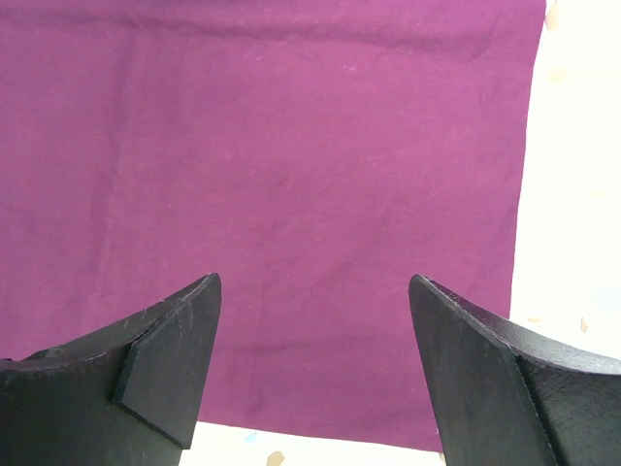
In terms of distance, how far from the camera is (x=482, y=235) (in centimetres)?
28.0

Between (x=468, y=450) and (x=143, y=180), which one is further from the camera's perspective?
(x=143, y=180)

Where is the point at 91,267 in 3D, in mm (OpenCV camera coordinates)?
(-172, 22, 287)

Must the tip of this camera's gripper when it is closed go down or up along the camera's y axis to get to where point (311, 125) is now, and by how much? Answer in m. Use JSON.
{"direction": "up", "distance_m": 0.103}

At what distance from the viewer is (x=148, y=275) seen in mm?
286

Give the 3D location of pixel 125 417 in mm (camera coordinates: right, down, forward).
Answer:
(-39, 36, 75)

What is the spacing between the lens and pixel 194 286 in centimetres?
12.8

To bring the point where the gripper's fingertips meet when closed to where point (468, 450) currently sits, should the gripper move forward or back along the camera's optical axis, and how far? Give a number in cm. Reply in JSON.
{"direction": "back", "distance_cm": 5.6}

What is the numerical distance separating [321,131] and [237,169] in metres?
0.069

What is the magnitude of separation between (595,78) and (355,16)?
7.36 inches

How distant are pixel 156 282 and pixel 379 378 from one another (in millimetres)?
180

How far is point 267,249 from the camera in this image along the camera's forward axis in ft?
0.931

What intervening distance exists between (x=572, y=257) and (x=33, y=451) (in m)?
0.321

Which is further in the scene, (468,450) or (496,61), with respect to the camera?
(496,61)

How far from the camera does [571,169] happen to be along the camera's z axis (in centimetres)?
28.2

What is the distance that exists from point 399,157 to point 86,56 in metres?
0.254

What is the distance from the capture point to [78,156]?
0.955ft

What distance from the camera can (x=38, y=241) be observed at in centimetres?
28.9

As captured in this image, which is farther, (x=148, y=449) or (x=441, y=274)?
(x=441, y=274)

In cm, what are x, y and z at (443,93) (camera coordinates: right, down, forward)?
(9.4, -10.9, 28.5)

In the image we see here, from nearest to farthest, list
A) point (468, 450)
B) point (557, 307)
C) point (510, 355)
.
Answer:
point (510, 355) → point (468, 450) → point (557, 307)

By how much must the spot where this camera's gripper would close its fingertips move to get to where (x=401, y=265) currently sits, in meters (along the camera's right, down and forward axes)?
(0.062, 0.001, 0.131)

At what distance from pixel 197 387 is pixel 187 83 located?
0.246m

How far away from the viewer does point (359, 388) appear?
278 mm

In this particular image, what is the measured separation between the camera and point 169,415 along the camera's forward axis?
0.097m

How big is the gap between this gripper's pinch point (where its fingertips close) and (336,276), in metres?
0.133

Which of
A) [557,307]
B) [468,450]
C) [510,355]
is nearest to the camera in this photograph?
[510,355]
